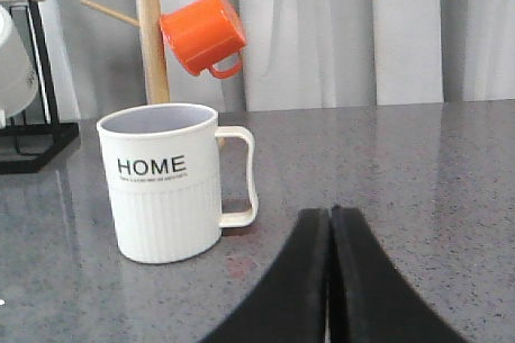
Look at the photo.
Input: If we only count the gripper's forward direction, how far is the cup seen at (160, 151) from the fingertips?
Output: Along the gripper's pointing direction, the cup seen at (160, 151) lies ahead of the fingertips by 238 mm.
Input: For alignment with the cup seen at (160, 151), what lateral step should the arm take?
Output: I need to move sideways to line up with the cup seen at (160, 151), and the move is 116 mm to the left.
